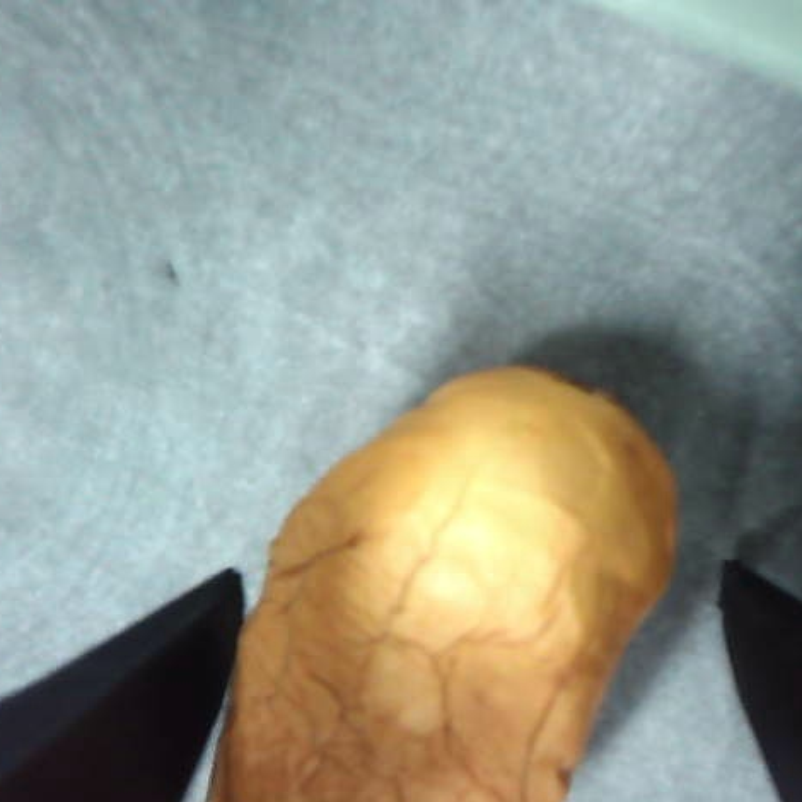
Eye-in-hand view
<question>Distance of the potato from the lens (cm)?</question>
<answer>8.7 centimetres.</answer>
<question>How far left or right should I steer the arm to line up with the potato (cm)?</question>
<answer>Left by 0.3 centimetres.</answer>
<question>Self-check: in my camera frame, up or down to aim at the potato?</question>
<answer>Up.</answer>
